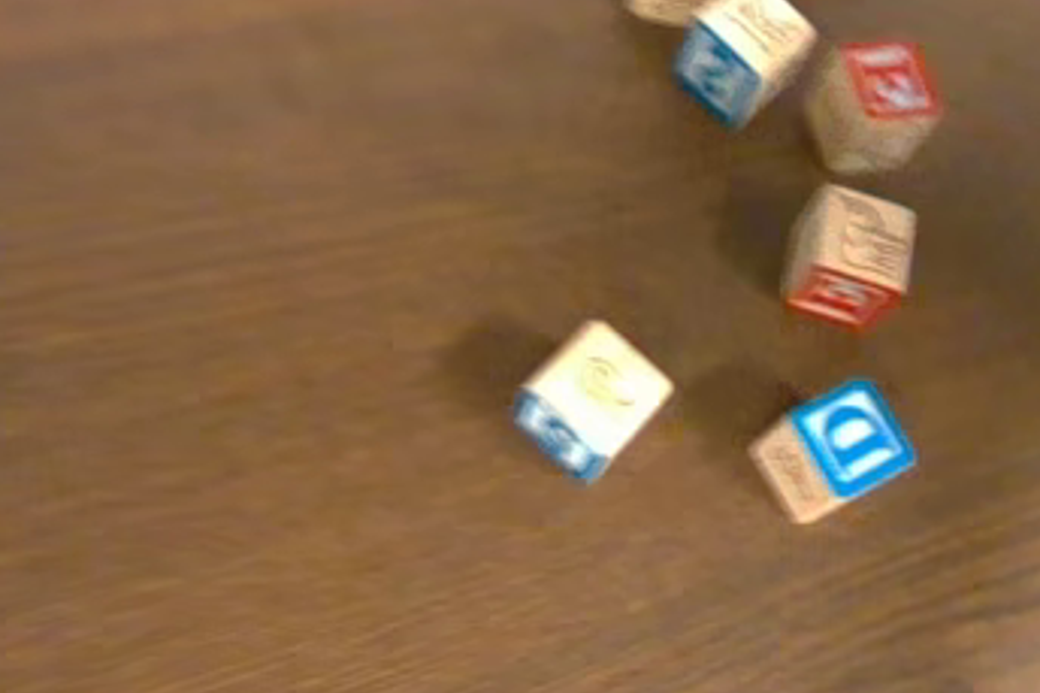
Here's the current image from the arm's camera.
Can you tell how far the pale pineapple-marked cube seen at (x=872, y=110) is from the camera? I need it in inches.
12.8 inches

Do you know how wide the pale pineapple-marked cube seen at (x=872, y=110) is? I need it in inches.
1.7 inches

